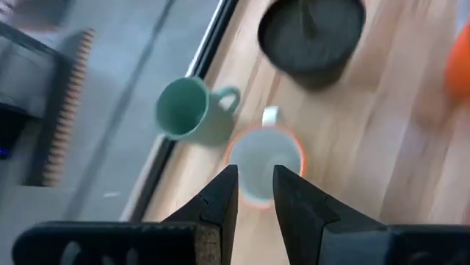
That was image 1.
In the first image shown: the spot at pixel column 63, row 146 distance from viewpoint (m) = 2.04
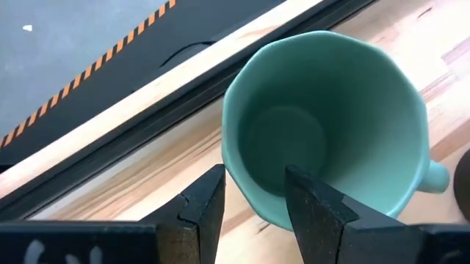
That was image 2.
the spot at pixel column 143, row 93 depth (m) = 0.20
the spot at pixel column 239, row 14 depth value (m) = 1.08
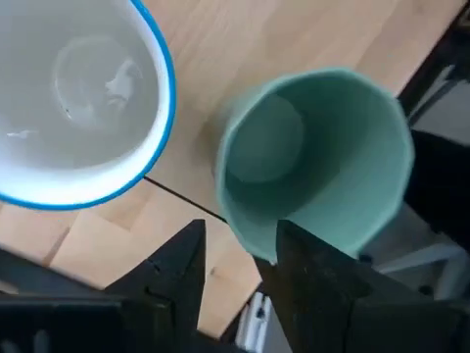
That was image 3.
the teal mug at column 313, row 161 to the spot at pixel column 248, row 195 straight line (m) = 0.05
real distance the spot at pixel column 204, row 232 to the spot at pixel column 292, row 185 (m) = 0.14
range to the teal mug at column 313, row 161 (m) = 0.22
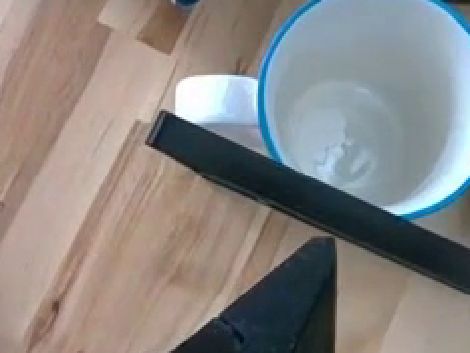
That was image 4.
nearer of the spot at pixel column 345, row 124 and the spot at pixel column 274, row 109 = spot at pixel column 274, row 109
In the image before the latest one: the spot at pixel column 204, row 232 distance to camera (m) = 0.10
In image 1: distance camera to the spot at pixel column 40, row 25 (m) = 2.73
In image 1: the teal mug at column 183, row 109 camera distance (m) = 0.36
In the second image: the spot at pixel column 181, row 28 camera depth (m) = 1.09
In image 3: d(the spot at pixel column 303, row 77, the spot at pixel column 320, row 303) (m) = 0.10
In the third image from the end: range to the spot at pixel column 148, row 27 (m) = 1.11
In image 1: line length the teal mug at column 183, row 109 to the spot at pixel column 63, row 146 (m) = 2.20
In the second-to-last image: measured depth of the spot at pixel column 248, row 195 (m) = 0.22
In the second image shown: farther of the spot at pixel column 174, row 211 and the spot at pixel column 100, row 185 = spot at pixel column 100, row 185
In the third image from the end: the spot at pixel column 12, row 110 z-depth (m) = 1.10
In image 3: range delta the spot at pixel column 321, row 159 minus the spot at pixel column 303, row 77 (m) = 0.07
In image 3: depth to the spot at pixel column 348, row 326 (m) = 0.06
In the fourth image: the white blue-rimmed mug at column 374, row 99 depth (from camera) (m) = 0.31
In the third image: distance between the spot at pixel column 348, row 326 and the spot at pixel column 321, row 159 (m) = 0.16
